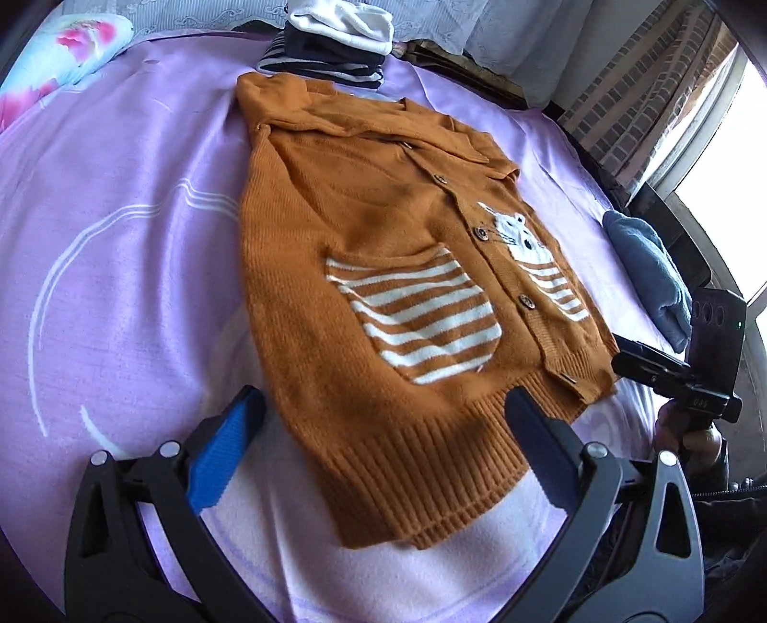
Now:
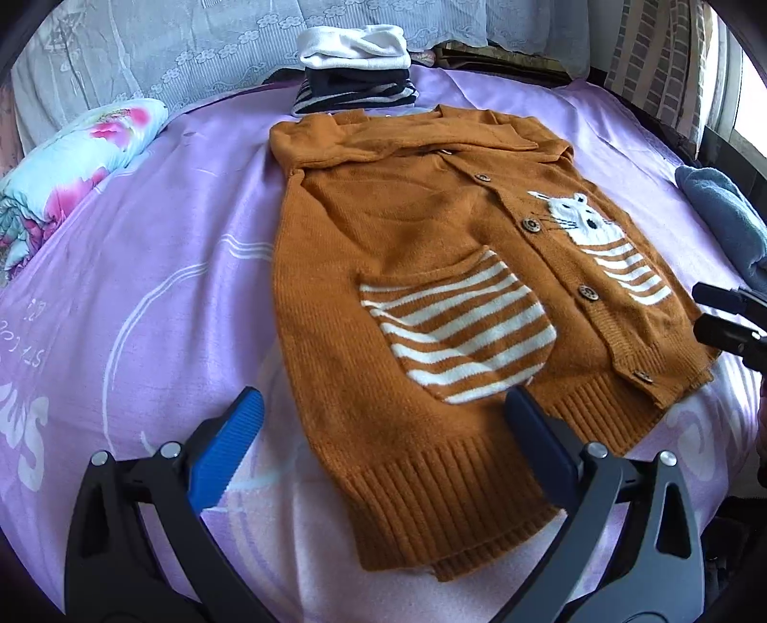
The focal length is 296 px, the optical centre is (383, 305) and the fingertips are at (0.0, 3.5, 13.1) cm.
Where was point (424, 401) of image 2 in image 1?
[397, 381]
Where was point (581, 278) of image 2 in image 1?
[521, 288]
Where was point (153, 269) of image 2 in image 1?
[95, 201]
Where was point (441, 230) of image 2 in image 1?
[403, 220]
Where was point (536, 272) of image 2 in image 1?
[484, 276]
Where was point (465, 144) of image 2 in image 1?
[426, 143]
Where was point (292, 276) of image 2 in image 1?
[263, 239]
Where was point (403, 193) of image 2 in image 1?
[366, 175]
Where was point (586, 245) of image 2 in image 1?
[522, 261]
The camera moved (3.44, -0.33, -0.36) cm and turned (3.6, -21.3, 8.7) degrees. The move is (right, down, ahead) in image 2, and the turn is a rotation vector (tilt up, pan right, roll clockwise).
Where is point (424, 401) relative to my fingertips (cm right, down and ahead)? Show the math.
Same point in image 1: (397, 381)
Lens distortion: small
With the camera's turn undone = (397, 381) rotated by (-3.6, 21.3, -8.7) degrees = (531, 398)
Disparity in x = 531 − 424 = 107 px
Pixels from centre = 531 − 383 = 148 px
Depth = (focal length × move right − pixels from centre × move ahead) / disparity = (296 × 3.44 − 148 × (-0.36)) / 107 = (1018.24 − (-53.28)) / 107 = 1071.52 / 107 = 10.0 cm
Right of the camera ≈ 1.4 cm
Down from the camera ≈ 3.4 cm
From the fingertips = (right, down, depth) − fingertips = (1.4, 3.4, 10.0) − (0.0, 3.5, 13.1) = (1.4, -0.1, -3.1) cm
Between the fingers? maybe
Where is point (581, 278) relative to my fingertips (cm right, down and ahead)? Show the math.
Same point in image 1: (521, 288)
Lens distortion: too large to triangulate
Depth by eye ≈ 13.7 cm
Right of the camera ≈ 11.0 cm
Down from the camera ≈ -1.5 cm
From the fingertips = (right, down, depth) − fingertips = (11.0, -1.5, 13.7) − (0.0, 3.5, 13.1) = (11.0, -5.0, 0.6) cm
Between the fingers? no
